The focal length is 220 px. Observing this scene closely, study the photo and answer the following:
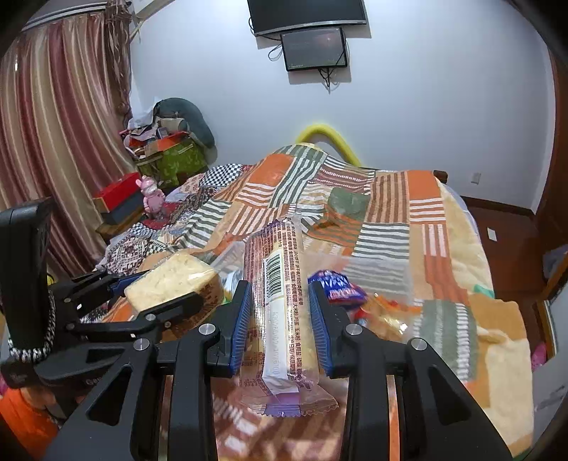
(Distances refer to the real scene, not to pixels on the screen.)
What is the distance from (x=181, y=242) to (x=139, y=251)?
11.89 inches

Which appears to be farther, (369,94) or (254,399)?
(369,94)

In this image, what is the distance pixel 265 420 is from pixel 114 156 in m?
1.925

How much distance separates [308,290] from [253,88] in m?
1.597

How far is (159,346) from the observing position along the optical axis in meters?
0.069

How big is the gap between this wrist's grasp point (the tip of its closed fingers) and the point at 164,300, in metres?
0.090

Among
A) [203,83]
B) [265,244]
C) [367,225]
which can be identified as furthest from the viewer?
[203,83]

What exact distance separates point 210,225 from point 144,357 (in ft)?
1.896

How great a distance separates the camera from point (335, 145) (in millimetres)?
1388

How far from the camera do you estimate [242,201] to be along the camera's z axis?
0.663 metres

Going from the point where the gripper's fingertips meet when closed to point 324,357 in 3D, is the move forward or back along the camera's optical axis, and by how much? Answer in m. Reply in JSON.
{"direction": "back", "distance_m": 0.059}

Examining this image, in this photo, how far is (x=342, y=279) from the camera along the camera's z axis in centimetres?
21.3

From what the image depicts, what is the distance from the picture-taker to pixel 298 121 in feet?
4.492

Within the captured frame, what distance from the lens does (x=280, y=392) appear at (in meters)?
0.082

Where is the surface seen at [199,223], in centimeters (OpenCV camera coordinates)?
(-23.0, -3.6, 61.7)

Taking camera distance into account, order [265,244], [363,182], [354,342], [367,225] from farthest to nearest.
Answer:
[363,182] → [367,225] → [265,244] → [354,342]

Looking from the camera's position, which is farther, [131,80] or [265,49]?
[131,80]

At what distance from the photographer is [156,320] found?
4.54 inches

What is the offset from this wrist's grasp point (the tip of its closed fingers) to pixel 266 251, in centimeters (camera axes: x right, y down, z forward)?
(-0.8, -2.7, 0.1)

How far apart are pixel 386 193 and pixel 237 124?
1328 mm

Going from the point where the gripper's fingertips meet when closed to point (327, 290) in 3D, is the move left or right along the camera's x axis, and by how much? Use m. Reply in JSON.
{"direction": "right", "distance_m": 0.045}

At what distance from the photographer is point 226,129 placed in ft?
5.072

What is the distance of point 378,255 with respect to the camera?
42.0cm

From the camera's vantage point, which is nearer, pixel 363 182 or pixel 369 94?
pixel 363 182

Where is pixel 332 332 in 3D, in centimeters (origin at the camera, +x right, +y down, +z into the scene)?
(2.1, 3.7, 7.7)

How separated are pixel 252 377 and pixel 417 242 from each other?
45.9 cm

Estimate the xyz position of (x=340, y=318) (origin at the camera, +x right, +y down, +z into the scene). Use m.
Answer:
(0.026, 0.035, 0.085)
